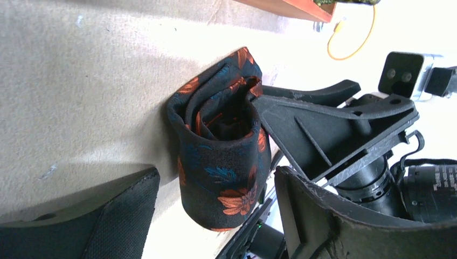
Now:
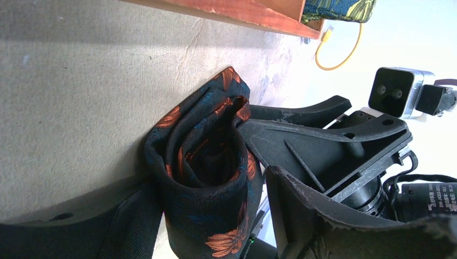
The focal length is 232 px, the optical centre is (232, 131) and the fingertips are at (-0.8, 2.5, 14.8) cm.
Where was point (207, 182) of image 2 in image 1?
[223, 140]
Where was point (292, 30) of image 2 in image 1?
[305, 8]
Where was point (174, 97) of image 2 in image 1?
[194, 70]
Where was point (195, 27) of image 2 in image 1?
[214, 4]
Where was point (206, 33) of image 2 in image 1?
[224, 11]
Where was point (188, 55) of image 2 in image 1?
[207, 31]
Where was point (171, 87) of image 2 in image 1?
[191, 60]
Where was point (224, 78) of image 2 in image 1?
[239, 57]
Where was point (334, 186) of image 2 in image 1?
[341, 161]
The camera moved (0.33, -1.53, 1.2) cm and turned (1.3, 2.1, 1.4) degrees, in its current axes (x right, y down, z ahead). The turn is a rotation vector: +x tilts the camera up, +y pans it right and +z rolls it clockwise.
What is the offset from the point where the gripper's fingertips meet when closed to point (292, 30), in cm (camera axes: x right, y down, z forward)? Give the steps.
In image 1: (305, 8)
Lens distortion: small
Corrected for the turn = (305, 8) rotated by (-1.3, -2.1, -1.4) degrees = (292, 14)
Parallax in y = 14 - 30 = -16 px
Pixels from centre = 14 - 131 = -117 px
Depth = (focal length * move down - pixels from centre * move ahead) / parallax = (232 * (-1.53) - (-117) * 1.2) / (-16) = (-354.96 - (-140.4)) / (-16) = -214.56 / (-16) = 13.4 cm
Right of the camera = (x - centre x) * depth / focal length = (292 - 232) * 13.4 / 232 = 3.5 cm
Down from the camera = (y - centre y) * depth / focal length = (30 - 131) * 13.4 / 232 = -5.8 cm
From the fingertips = (right, down, depth) - fingertips = (3.5, -5.8, 13.4) - (-0.8, 2.5, 14.8) = (4.3, -8.3, -1.4) cm
Between the fingers? no
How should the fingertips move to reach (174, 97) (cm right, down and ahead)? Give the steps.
In image 1: (194, 70)
Lens distortion: small
Corrected for the turn = (194, 70) rotated by (-1.3, -2.1, -1.4) degrees = (184, 76)
Parallax in y = 76 - 97 = -21 px
Pixels from centre = 76 - 131 = -55 px
Depth = (focal length * move down - pixels from centre * move ahead) / parallax = (232 * (-1.53) - (-55) * 1.2) / (-21) = (-354.96 - (-66)) / (-21) = -288.96 / (-21) = 13.8 cm
Right of the camera = (x - centre x) * depth / focal length = (174 - 232) * 13.8 / 232 = -3.5 cm
Down from the camera = (y - centre y) * depth / focal length = (97 - 131) * 13.8 / 232 = -2.0 cm
From the fingertips = (right, down, depth) - fingertips = (-3.5, -2.0, 13.8) - (-0.8, 2.5, 14.8) = (-2.7, -4.5, -1.0) cm
Between the fingers? no
